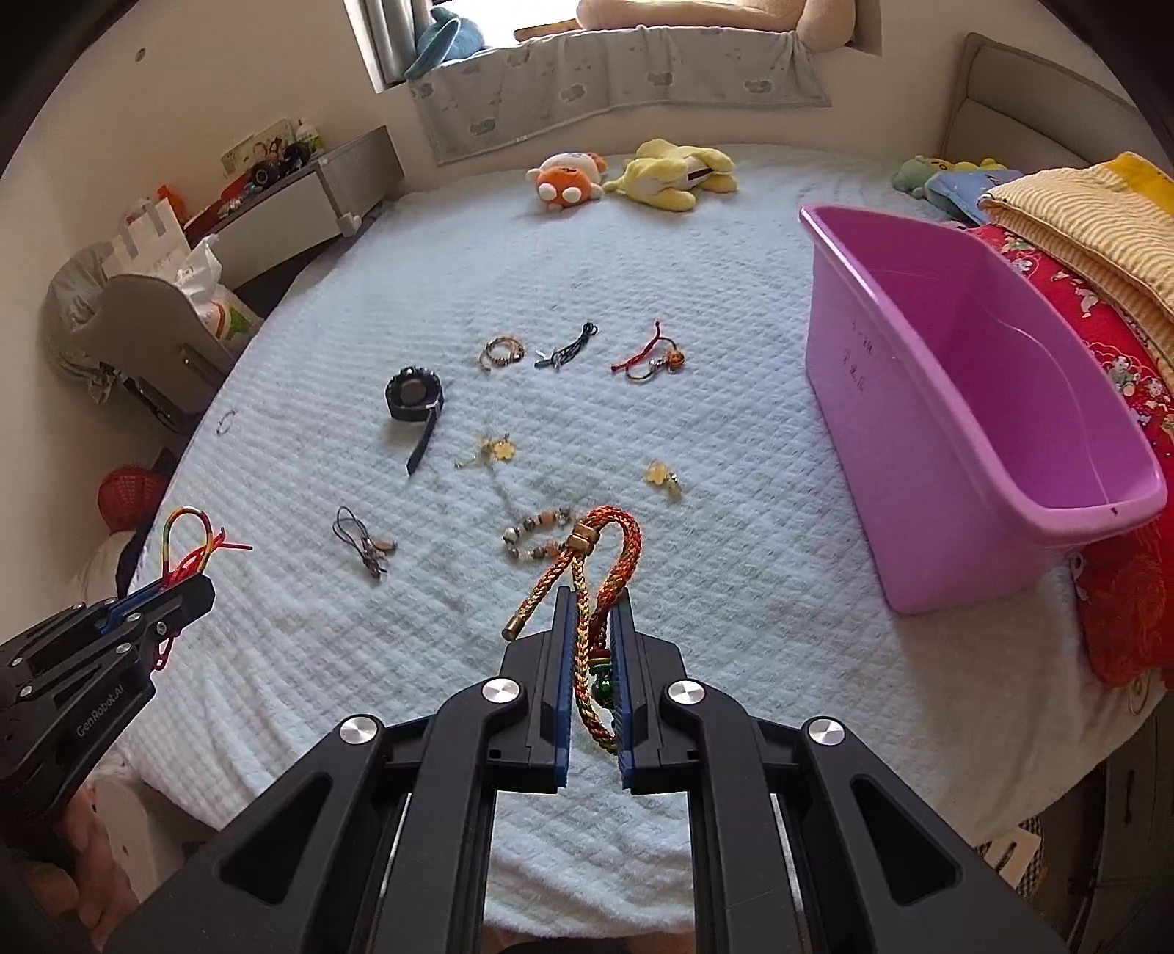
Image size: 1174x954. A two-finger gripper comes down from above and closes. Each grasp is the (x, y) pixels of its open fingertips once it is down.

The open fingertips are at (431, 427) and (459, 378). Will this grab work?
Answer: No

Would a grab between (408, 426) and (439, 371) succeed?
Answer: Yes

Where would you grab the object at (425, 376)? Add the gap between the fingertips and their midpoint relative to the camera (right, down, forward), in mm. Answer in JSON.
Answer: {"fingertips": [[385, 422], [449, 381]], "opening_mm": 89, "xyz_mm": [-199, -115, 486]}

